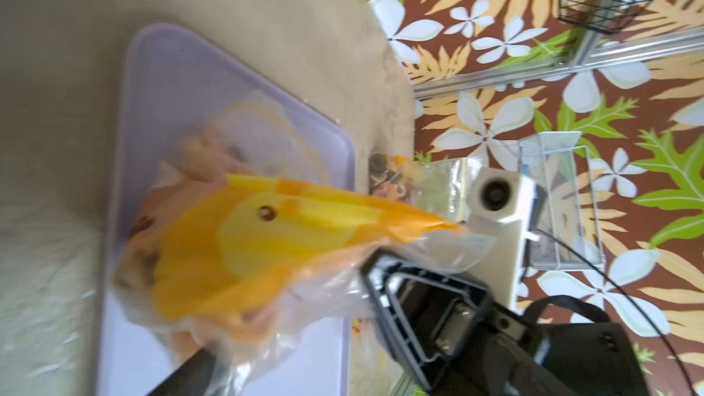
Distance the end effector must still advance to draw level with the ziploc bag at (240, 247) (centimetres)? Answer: 2.6 centimetres.
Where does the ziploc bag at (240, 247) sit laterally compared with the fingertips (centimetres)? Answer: Left 4.9 centimetres.
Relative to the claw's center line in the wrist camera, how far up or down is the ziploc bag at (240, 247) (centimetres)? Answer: Up 2.5 centimetres.
